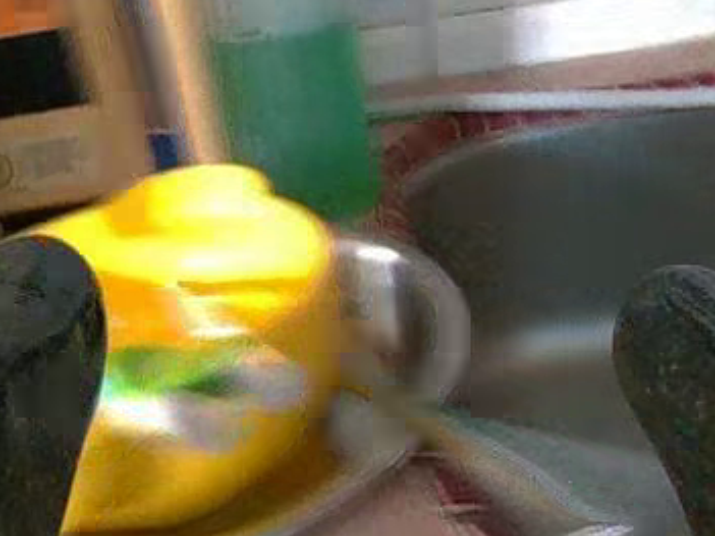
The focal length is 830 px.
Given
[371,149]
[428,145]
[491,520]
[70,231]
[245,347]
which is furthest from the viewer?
[428,145]

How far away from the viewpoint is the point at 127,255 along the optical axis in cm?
25.3

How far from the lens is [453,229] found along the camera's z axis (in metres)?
0.444

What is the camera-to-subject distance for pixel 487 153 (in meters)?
0.449

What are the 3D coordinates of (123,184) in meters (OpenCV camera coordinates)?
(-0.101, -0.036, 0.350)

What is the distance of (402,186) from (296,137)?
90mm

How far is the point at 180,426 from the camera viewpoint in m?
0.161

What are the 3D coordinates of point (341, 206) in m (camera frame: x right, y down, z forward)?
(-0.007, -0.026, 0.357)

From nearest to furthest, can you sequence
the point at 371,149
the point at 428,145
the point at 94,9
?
the point at 94,9
the point at 371,149
the point at 428,145

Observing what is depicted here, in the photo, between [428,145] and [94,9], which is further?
[428,145]

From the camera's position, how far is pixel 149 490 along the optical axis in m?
0.163

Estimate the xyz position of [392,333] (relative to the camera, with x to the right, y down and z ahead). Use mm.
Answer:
(10, 20, 250)

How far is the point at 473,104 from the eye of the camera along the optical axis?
0.451 metres

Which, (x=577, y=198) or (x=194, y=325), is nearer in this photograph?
(x=194, y=325)

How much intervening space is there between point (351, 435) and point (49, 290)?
0.119 metres

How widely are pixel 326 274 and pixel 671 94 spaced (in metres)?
0.317

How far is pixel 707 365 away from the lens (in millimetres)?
86

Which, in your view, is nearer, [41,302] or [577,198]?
[41,302]

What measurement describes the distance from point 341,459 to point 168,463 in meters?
0.044

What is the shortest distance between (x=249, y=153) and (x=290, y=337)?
0.182 meters

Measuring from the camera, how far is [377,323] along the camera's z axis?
0.255 m

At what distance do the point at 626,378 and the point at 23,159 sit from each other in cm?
29.9

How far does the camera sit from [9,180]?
344mm
